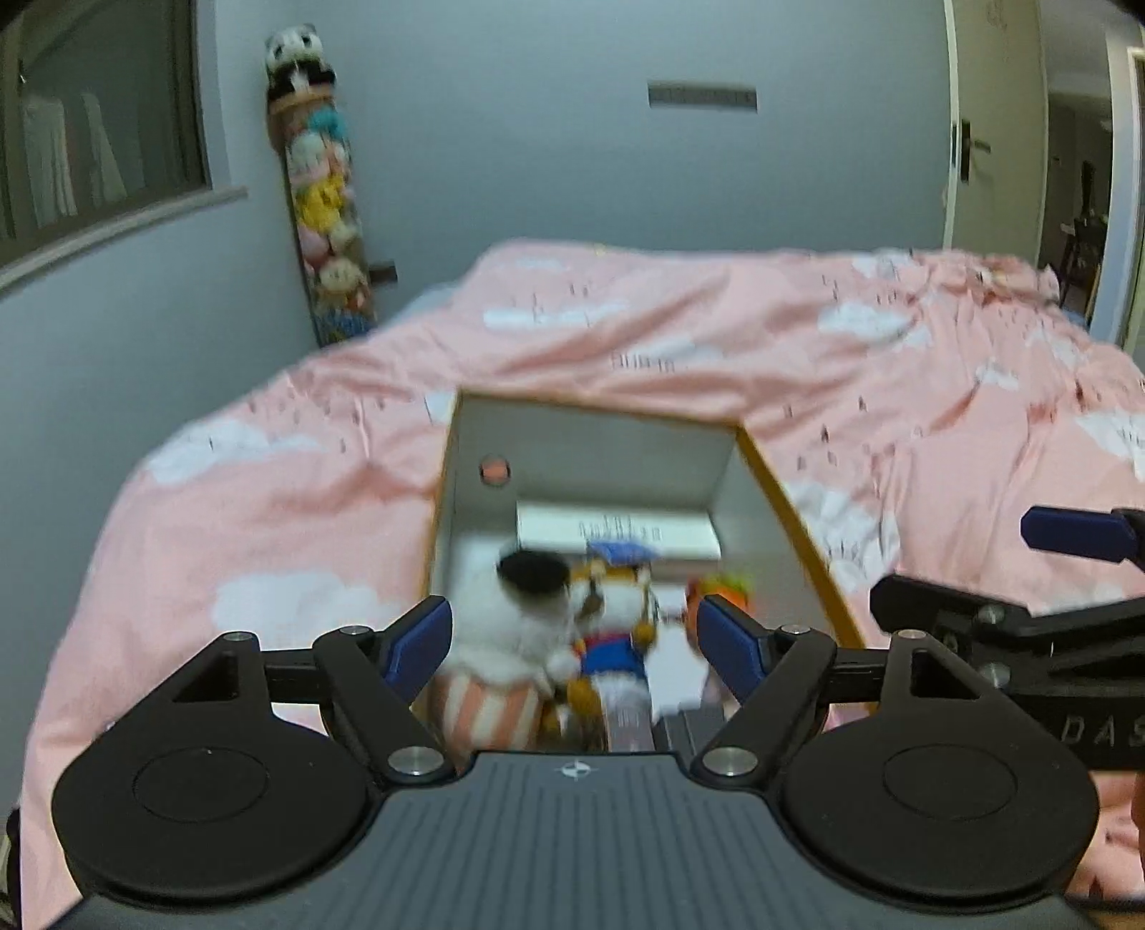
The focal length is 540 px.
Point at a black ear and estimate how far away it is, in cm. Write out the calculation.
Pixel: (534, 573)
Opposite edges: (497, 569), (569, 577)
Size in pixels = √((569 − 497)² + (577 − 569)²) = 72 px
True size ≈ 3.7 cm
Depth = focal length × true size ÷ size in pixels = 540 × 3.7 ÷ 72 = 27.8 cm
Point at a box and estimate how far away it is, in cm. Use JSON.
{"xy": [538, 473], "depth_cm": 40.9}
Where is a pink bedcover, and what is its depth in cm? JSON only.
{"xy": [920, 398], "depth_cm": 57.6}
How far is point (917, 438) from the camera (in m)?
0.478
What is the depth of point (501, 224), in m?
1.926
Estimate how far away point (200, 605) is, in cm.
24.4
